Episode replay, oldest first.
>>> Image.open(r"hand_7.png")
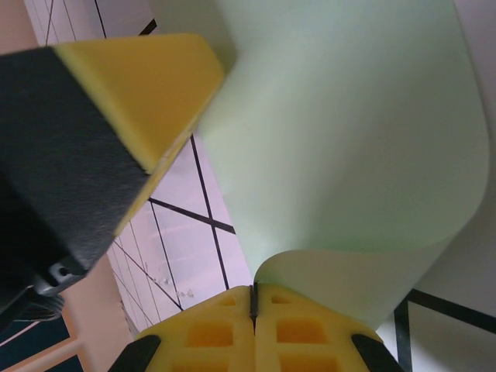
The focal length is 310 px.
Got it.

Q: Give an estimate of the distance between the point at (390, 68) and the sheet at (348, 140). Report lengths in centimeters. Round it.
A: 2 cm.
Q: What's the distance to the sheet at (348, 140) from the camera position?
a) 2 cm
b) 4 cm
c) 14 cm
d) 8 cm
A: d
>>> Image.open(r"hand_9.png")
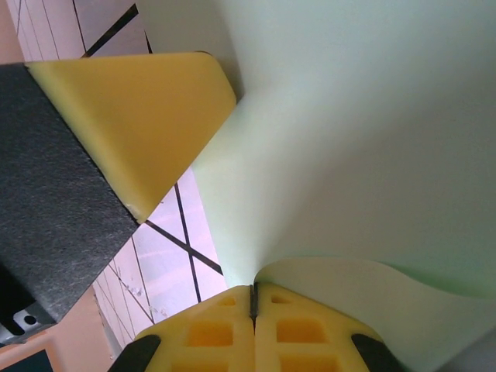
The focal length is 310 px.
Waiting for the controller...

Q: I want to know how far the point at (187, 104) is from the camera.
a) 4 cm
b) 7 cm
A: b
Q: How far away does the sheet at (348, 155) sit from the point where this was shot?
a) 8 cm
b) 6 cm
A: b
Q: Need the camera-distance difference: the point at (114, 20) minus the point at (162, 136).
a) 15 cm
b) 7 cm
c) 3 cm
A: b
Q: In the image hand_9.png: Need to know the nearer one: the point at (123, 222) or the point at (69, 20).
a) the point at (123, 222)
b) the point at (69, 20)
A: a
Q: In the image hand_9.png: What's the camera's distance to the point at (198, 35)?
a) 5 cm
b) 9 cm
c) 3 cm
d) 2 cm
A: b
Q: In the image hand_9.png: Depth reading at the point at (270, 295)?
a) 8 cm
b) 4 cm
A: a
